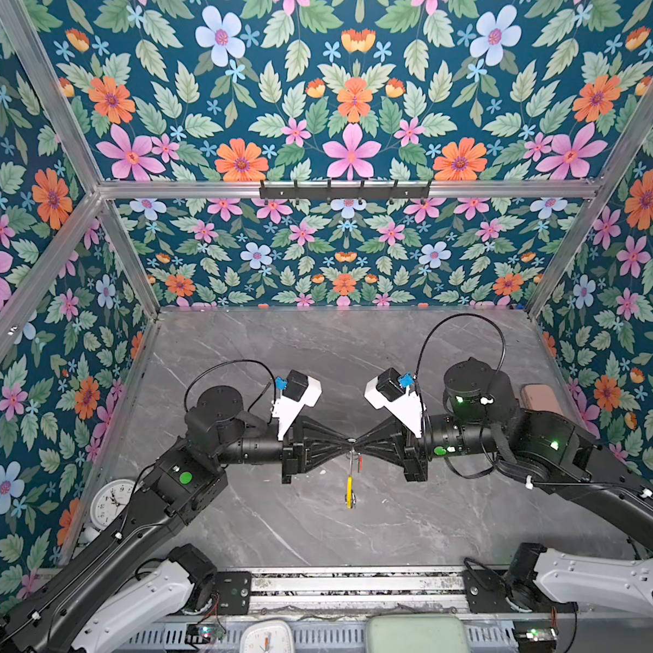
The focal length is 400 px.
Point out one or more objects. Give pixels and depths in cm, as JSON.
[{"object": "aluminium front rail", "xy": [443, 579], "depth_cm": 77.2}]
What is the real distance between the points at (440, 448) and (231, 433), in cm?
27.2
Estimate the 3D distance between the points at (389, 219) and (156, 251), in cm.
63.9
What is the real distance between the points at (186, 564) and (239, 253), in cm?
77.3
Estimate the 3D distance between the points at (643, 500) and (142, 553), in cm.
56.3
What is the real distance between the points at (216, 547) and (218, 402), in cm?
46.8
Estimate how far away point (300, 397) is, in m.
0.539
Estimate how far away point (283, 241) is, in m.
1.093
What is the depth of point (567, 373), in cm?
110.8
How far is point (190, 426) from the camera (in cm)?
49.6
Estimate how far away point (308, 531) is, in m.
0.832
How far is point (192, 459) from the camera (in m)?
0.536
